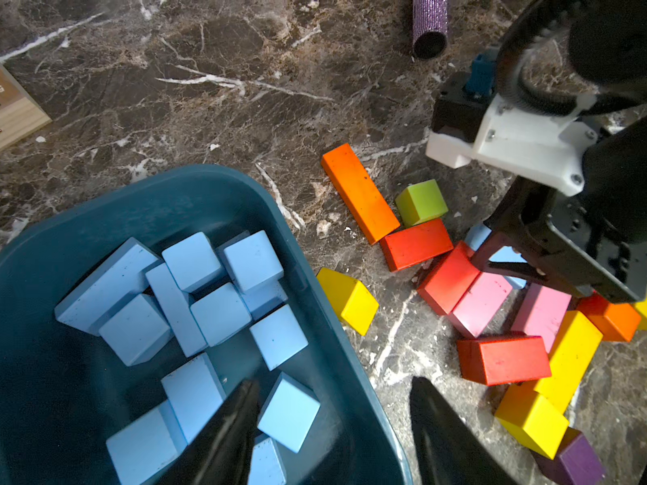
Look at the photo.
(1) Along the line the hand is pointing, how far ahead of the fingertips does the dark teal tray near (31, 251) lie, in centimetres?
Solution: 6.9
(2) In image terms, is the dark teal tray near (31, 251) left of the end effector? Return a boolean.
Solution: True
